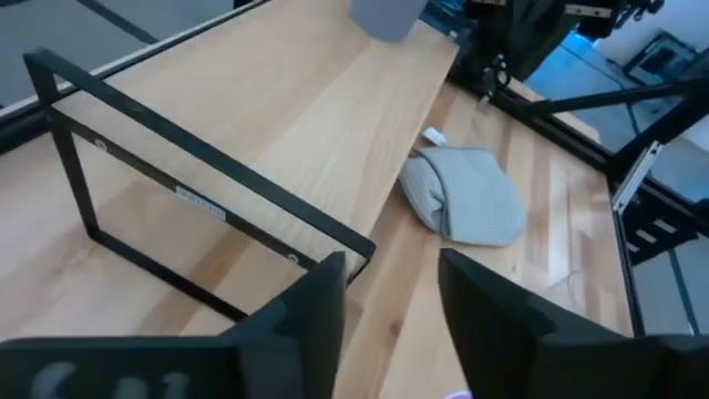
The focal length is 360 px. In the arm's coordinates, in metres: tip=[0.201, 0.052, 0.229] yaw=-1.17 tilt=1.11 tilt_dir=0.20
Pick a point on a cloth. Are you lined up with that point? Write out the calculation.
Cloth: at (459, 188)
Going straight down, the gripper lands: below the image
Offset right in the image ≈ 0.212 m
Offset up in the image ≈ 0.278 m
Image right, in the arm's axes = (cos(yaw), sin(yaw)) = (cos(-1.17), sin(-1.17)) = (0.390, -0.921)
Image up, in the arm's axes = (-sin(yaw), cos(yaw)) = (0.921, 0.390)
Move = offset right × image right + offset up × image up = 0.212 × (0.390, -0.921) + 0.278 × (0.921, 0.390) = (0.339, -0.087) m
Target = tip + move = (0.201, 0.052) + (0.339, -0.087) = (0.540, -0.035) m
Distance to move = √(0.339² + (-0.087)²) = 0.350 m
Lined up (within 0.02 m)? 0.350 ≥ 0.02, so no
